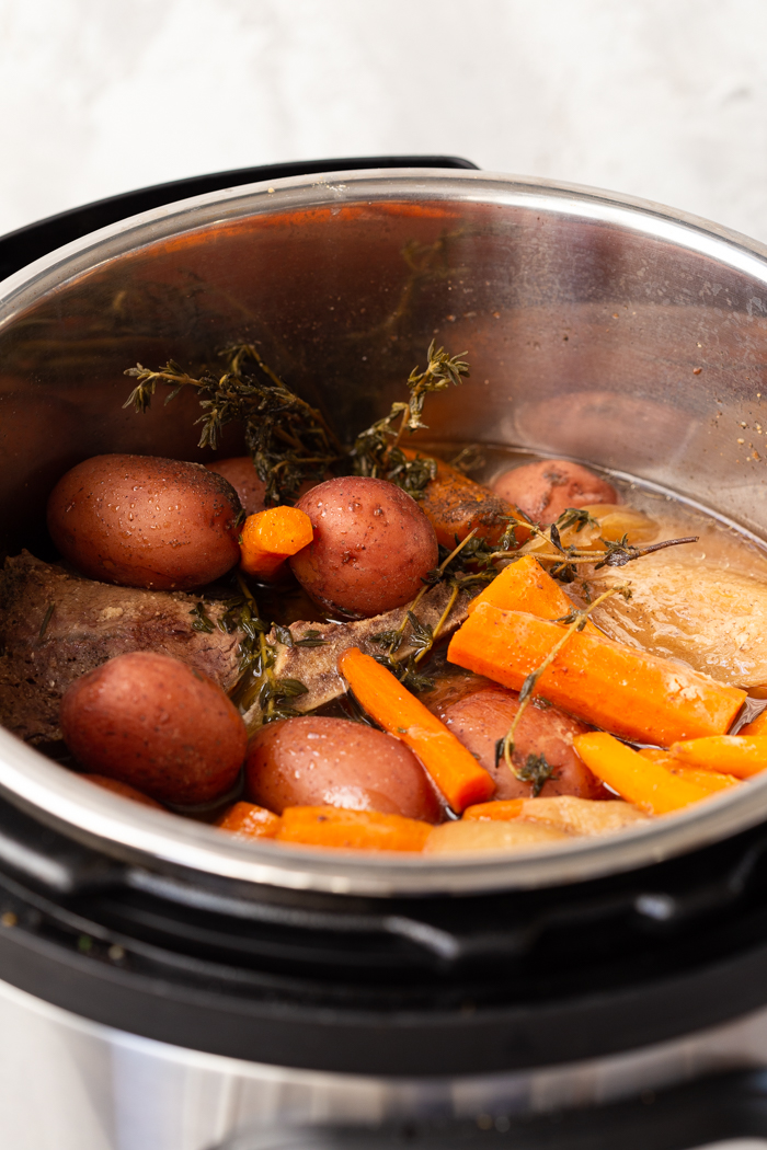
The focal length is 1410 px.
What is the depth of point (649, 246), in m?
0.445
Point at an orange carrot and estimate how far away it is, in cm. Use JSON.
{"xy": [597, 679], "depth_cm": 39.2}
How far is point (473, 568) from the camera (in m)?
0.440
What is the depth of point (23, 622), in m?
0.403
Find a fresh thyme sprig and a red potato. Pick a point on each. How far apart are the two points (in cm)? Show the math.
Fresh thyme sprig: at (259, 415), depth ≈ 44.4 cm
Red potato: at (338, 768), depth ≈ 35.8 cm
Offset in the image plane ≈ 10.3 cm
Depth offset = 44.4 - 35.8 = 8.6 cm
Total distance = sqrt(offset in the image plane^2 + depth offset^2) = sqrt(10.3^2 + 8.6^2) = 13.4 cm
